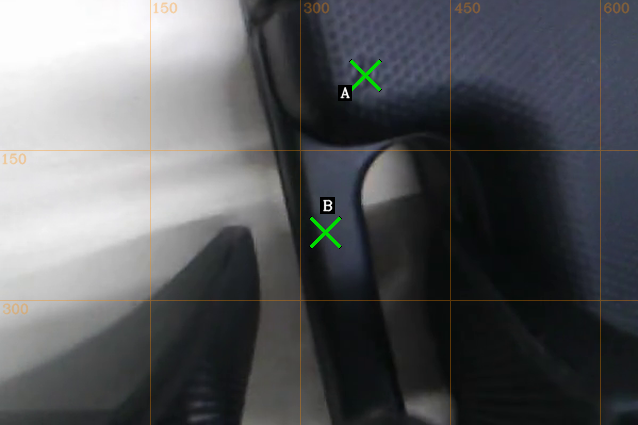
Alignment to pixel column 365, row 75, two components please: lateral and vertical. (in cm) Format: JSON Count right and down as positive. {"right_cm": 0.3, "down_cm": -5.2}
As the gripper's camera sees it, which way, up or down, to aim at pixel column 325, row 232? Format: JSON {"answer": "up"}
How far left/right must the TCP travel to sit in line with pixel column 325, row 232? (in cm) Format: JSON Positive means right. {"right_cm": -0.4}
